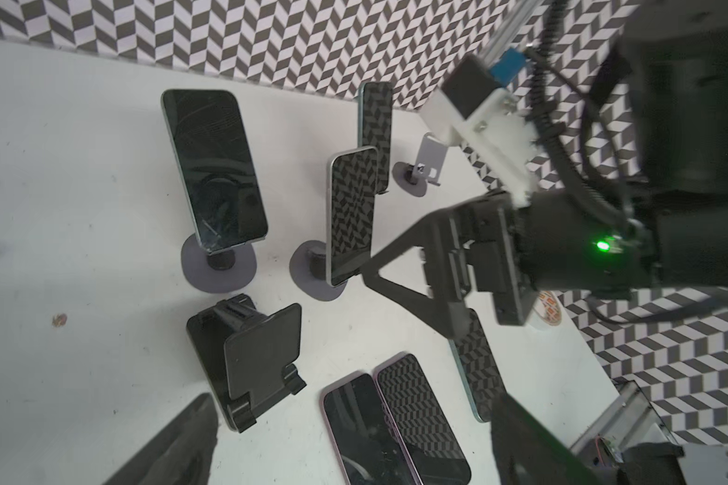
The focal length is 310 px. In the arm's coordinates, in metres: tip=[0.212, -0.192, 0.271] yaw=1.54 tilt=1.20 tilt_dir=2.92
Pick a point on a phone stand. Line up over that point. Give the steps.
Phone stand: at (245, 342)
Where the gripper would land: (217, 477)
Offset right in the picture ≈ -0.010 m, ignoring height (the point only appears right of the landing spot because of the viewpoint)
Offset up in the picture ≈ 0.071 m
Picture right, in the arm's axes = (cos(yaw), sin(yaw)) = (cos(1.54), sin(1.54)) = (0.031, 1.000)
Picture up, in the arm's axes = (-sin(yaw), cos(yaw)) = (-1.000, 0.031)
Move = offset right * picture right + offset up * picture up = -0.010 * (0.031, 1.000) + 0.071 * (-1.000, 0.031) = (-0.071, -0.008) m
Goal = tip + move = (0.212, -0.192) + (-0.071, -0.008) = (0.141, -0.200) m
Distance to move = sqrt((-0.071)^2 + (-0.008)^2) = 0.071 m
Already lined up (within 0.02 m)? 0.071 >= 0.02, so no
